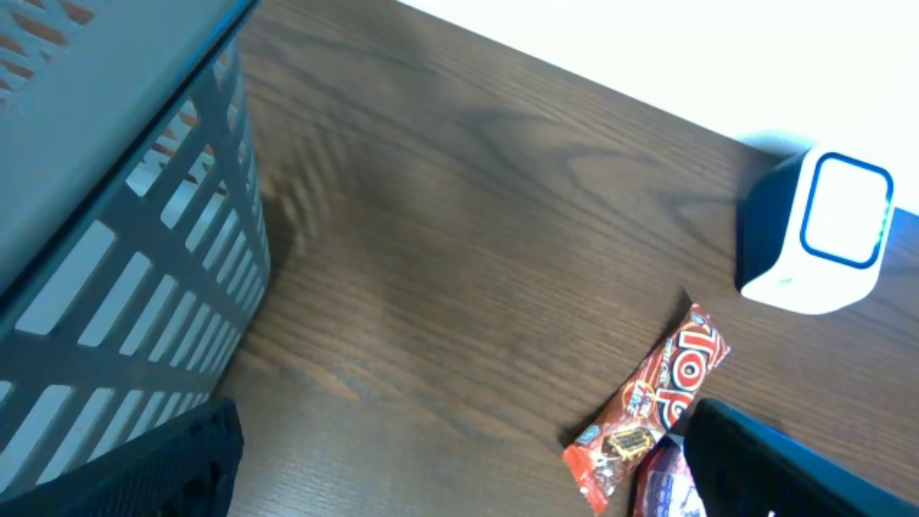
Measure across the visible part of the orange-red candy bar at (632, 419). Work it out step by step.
Physical size ≈ 16.5 cm
Opposite edges: (579, 486), (711, 323)
Size in the image = √((711 - 579)² + (486 - 323)²) = 210 px
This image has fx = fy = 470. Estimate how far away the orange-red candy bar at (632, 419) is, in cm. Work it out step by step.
Depth = focal length × physical size / size in the image = 470 × 16.5 / 210 = 36.9 cm
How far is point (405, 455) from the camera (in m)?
0.32
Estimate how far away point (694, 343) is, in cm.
36.3
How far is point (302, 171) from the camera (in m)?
0.36
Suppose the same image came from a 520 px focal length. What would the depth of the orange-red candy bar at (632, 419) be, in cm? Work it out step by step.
Depth = focal length × physical size / size in the image = 520 × 16.5 / 210 = 40.9 cm
